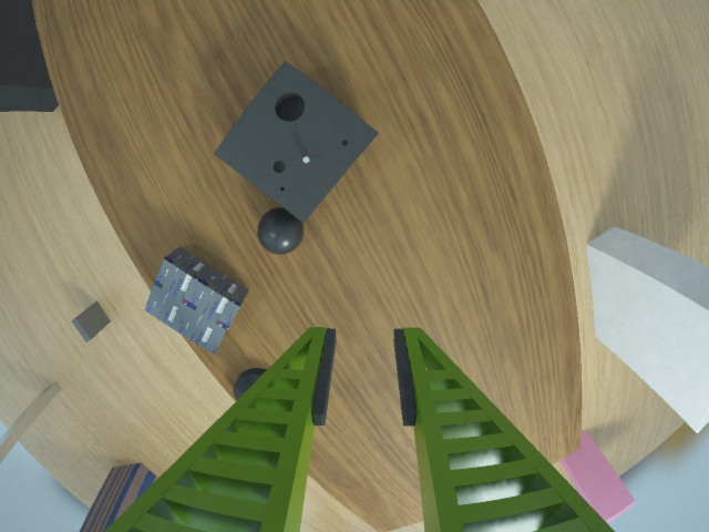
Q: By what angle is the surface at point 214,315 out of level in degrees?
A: ~0 degrees.
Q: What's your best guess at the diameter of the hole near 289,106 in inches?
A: ~1.2 inches.
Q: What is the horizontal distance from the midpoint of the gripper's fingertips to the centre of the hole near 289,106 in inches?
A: ~4.2 inches.
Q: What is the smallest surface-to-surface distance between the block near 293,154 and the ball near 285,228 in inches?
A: ~0.3 inches.
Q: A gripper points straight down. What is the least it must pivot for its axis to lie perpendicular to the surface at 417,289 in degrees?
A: ~0 degrees.
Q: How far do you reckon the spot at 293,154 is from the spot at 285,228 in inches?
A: ~3.4 inches.
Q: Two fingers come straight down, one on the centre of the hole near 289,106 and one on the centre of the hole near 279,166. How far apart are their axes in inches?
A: ~2.4 inches.
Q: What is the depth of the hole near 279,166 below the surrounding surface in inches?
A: ~0.3 inches.
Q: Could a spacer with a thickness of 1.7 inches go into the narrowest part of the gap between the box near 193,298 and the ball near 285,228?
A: Yes.
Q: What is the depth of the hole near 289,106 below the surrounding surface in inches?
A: ~1.2 inches.
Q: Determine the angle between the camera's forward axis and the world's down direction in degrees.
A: ~20 degrees.
